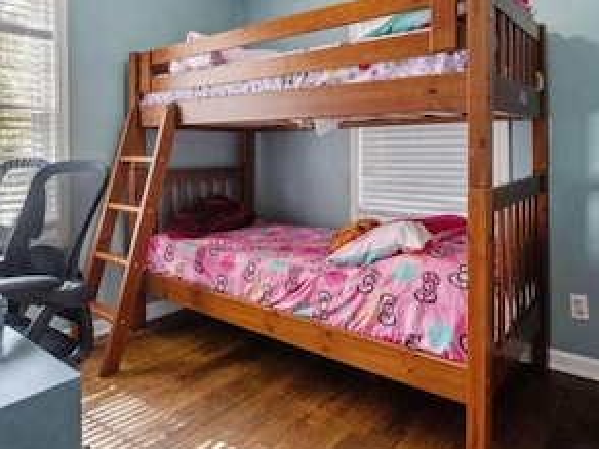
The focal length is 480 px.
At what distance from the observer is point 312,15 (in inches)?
82.7

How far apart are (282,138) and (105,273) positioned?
1.59m

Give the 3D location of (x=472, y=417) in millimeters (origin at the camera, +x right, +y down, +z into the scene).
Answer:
(582, 647, 1799)

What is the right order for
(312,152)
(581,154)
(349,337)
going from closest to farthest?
1. (349,337)
2. (581,154)
3. (312,152)

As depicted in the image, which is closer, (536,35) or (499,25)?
(499,25)

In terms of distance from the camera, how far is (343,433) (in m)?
2.11

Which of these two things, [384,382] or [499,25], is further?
[384,382]

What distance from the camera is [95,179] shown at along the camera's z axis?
1.82 m

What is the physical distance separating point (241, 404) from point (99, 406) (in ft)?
2.10

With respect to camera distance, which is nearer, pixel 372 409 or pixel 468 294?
pixel 468 294

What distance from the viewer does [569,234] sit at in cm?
262

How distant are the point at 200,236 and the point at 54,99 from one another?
119 cm

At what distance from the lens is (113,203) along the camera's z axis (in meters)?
2.86

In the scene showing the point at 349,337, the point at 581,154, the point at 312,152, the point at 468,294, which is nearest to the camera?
the point at 468,294

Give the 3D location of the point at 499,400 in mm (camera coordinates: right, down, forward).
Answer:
(903, 791, 2415)

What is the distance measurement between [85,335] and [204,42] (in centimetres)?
162

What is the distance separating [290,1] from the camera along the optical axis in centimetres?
346

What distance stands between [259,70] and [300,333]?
1260mm

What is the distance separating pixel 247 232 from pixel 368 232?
97 cm

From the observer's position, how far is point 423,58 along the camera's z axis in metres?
1.84

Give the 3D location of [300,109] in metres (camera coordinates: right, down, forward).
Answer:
(-0.01, -0.54, 2.16)

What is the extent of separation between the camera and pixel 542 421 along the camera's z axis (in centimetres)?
225

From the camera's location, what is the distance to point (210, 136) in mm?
3516
